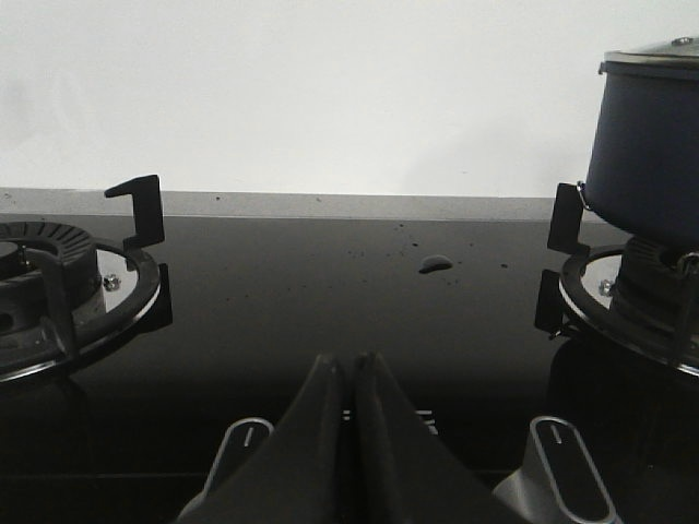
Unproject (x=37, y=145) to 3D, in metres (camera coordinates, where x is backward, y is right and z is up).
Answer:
(-0.539, -0.310, 0.094)

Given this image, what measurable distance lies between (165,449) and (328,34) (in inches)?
16.00

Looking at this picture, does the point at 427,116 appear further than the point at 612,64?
Yes

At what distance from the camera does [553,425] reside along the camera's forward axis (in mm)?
175

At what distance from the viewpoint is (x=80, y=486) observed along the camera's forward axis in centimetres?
20.4

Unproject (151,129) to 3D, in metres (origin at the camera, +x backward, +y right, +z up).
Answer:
(-0.537, -0.197, 0.110)

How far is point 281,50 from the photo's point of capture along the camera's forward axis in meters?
0.515

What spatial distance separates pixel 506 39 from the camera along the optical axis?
20.51 inches

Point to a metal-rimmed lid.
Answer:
(661, 52)

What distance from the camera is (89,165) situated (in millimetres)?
548

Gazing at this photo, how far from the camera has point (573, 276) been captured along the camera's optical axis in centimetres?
36.0

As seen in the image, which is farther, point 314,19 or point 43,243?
point 314,19

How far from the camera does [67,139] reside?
1.764ft

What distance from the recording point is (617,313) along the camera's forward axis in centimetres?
31.8

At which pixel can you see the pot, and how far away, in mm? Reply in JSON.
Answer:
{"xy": [647, 147], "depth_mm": 276}

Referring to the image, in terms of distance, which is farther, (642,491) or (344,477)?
(642,491)

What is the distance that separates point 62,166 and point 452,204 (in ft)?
1.301

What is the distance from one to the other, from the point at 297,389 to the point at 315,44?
1.187 ft

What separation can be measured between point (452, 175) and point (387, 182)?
2.75 inches
